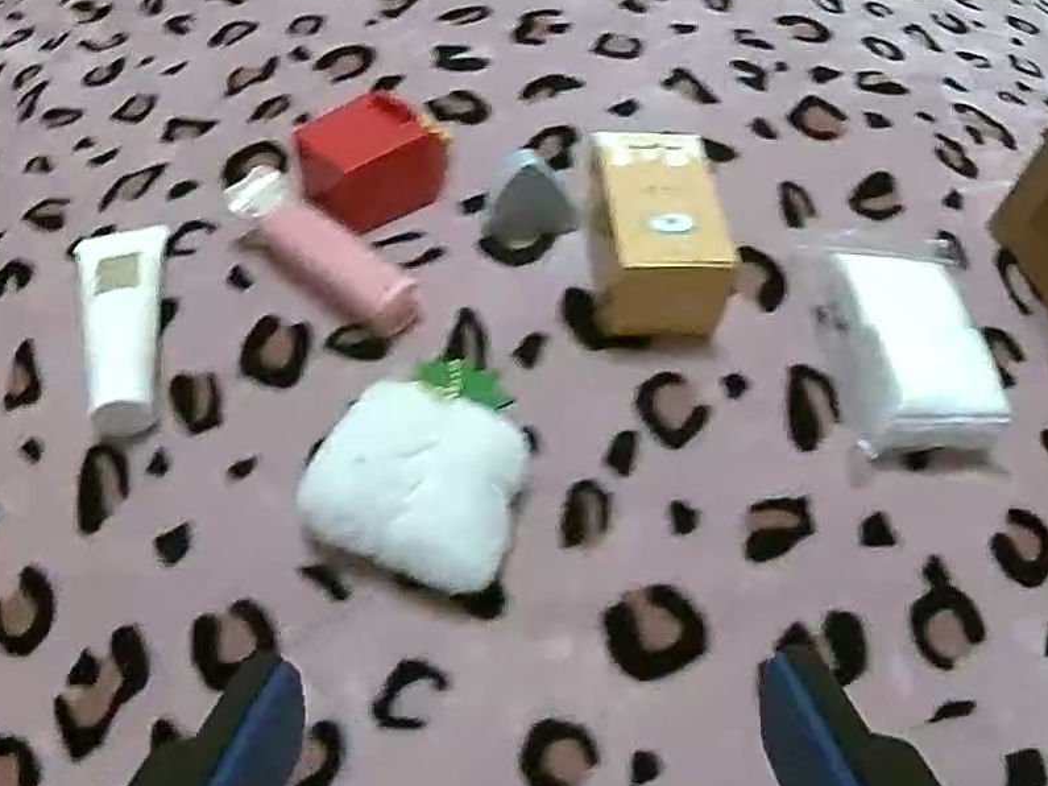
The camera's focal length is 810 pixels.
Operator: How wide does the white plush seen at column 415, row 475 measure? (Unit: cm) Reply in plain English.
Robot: The white plush seen at column 415, row 475 measures 6.9 cm across.
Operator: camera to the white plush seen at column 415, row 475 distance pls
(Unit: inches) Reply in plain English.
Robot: From where the picture was taken, the white plush seen at column 415, row 475 is about 10.4 in away.
